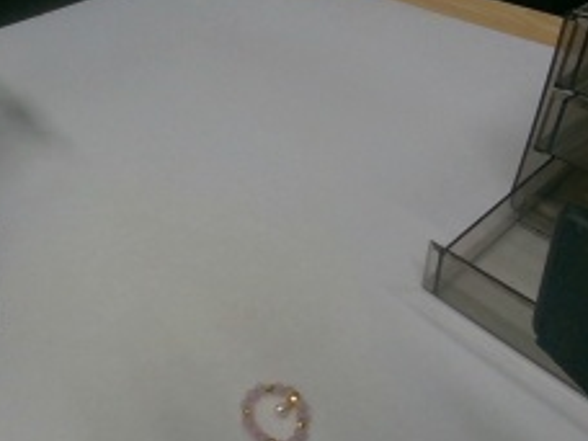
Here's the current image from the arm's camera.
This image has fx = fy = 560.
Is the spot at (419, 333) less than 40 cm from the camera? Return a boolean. True
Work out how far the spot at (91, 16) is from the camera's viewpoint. 51.6 cm.
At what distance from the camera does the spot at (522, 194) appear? 28.4 cm.
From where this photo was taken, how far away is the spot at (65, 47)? 46.8 cm.
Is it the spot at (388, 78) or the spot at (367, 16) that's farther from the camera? The spot at (367, 16).
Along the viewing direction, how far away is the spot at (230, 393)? 22.5 cm.
